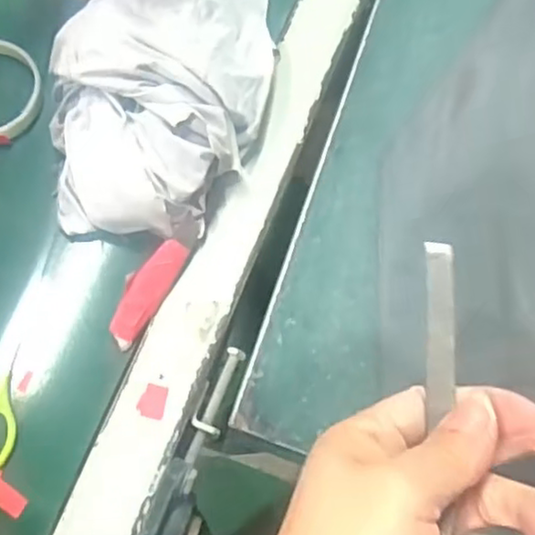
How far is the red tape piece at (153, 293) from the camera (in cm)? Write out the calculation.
Edges: (178, 241), (114, 339)
True size ≈ 8.1 cm
Apparent size = sqrt((178 - 114)^2 + (339 - 241)^2) = 117 px
Focal length ≈ 670 px
Distance from the camera = focal length * true size / apparent size = 670 * 8.1 / 117 = 46.4 cm
